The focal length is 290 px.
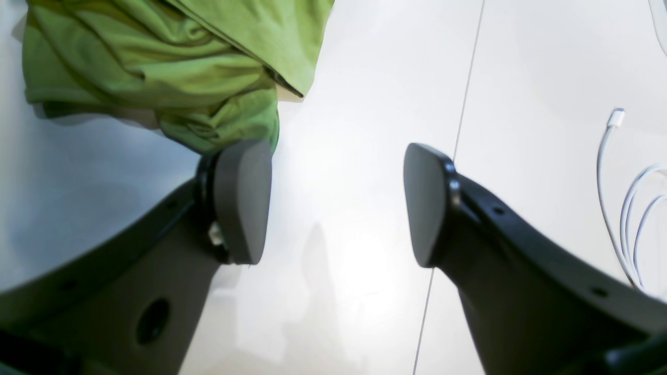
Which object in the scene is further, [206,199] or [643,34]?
[643,34]

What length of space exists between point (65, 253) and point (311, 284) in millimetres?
152

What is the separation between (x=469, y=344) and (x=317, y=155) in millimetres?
191

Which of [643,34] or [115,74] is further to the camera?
[643,34]

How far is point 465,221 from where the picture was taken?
0.250ft

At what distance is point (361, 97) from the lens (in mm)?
226

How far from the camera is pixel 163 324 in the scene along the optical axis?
0.222 ft

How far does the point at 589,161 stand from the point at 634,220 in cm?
7.9

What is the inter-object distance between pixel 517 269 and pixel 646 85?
41.9 cm

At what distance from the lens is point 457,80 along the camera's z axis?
9.80 inches

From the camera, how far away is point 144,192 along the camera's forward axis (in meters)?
0.183

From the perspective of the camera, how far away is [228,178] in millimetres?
79

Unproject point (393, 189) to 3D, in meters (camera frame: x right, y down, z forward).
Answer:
(0.046, 0.001, 0.224)

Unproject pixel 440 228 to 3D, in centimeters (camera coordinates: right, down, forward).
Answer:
(3.0, 1.2, 8.2)

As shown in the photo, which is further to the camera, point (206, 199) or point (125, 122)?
point (125, 122)

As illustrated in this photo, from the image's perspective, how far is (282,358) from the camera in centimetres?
19.2

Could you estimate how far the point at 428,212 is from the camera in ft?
0.295

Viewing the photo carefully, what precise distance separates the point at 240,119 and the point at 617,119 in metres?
0.371

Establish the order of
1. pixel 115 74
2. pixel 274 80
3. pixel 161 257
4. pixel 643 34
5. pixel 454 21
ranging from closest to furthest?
pixel 161 257 → pixel 115 74 → pixel 274 80 → pixel 454 21 → pixel 643 34

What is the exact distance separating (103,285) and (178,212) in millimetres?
24

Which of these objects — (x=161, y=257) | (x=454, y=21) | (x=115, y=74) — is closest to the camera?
(x=161, y=257)

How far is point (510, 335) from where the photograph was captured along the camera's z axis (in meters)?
0.063

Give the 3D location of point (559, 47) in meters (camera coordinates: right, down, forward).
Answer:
(0.227, -0.142, 0.284)
